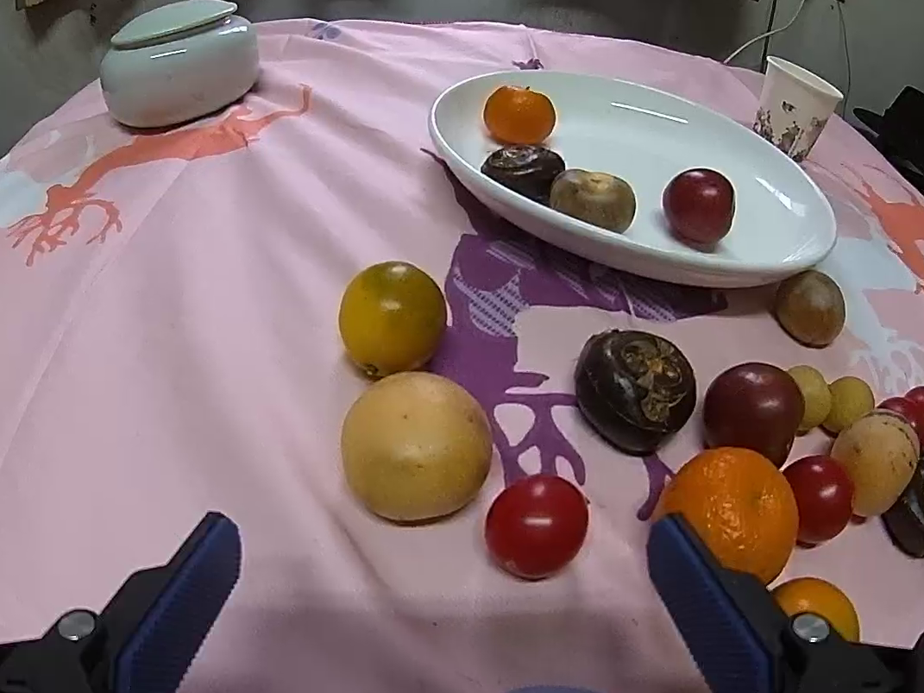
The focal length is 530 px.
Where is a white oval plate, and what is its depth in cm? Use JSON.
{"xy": [744, 148], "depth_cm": 32.3}
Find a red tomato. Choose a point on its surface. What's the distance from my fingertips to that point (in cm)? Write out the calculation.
Where the fingertips would meet: at (440, 505), depth ≈ 13.1 cm
Red tomato: at (537, 526), depth ≈ 13.7 cm
Ahead = object depth − fingertip depth = 13.7 − 13.1 = 0.6 cm
Right of the fingertips ≈ 2.6 cm
Down from the fingertips ≈ 0.8 cm
Total distance = √(ahead² + right² + down²) = √(0.6² + 2.6² + 0.8²) = 2.8 cm
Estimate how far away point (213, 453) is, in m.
0.166
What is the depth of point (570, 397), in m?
0.191
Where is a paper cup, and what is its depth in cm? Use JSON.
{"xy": [796, 110], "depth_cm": 31.2}
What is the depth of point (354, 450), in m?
0.150
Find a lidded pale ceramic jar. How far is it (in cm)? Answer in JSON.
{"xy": [179, 66], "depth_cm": 31.1}
